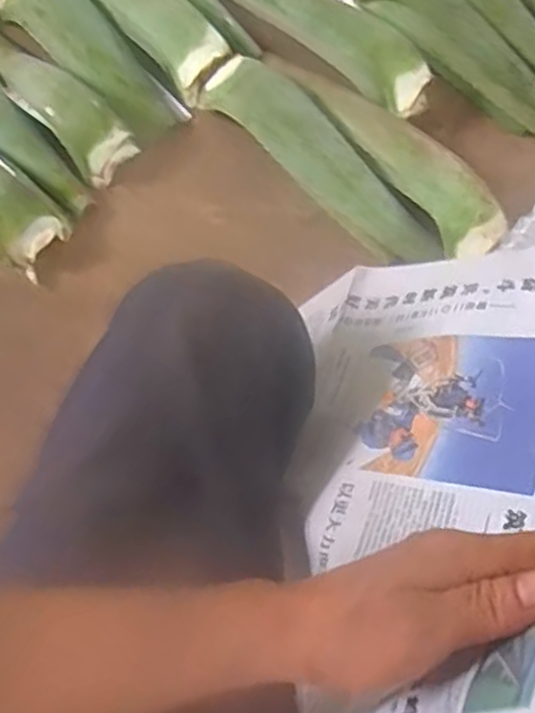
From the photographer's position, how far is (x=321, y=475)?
48.4cm

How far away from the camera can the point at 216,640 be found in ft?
1.021

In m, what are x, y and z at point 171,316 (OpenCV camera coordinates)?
(-0.058, -0.024, 0.448)

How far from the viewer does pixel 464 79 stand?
1.080m

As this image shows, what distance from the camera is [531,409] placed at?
43.4 centimetres

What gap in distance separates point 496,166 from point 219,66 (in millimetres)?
439

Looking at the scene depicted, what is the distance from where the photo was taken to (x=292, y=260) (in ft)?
3.394

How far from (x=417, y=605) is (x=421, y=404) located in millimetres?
199

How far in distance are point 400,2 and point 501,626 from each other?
102.3cm

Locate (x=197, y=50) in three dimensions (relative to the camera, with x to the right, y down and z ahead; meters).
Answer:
(-0.098, -0.433, 1.037)

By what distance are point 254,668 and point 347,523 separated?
15.2cm

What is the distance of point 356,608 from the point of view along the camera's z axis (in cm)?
29.1

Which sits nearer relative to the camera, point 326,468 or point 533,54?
point 326,468

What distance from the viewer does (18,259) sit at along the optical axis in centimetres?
95.6

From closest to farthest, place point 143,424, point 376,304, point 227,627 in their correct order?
1. point 227,627
2. point 143,424
3. point 376,304

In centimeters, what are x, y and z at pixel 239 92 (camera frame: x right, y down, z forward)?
(-3.9, -37.1, 103.2)

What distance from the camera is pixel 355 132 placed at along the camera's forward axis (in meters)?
0.999

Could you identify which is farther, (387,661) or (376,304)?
(376,304)

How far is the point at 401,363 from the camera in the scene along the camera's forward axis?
50.0cm

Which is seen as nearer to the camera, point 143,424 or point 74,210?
point 143,424

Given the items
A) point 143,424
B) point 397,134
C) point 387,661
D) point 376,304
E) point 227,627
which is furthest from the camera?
point 397,134

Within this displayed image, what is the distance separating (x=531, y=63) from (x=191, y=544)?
0.951m

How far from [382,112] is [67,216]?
458 millimetres
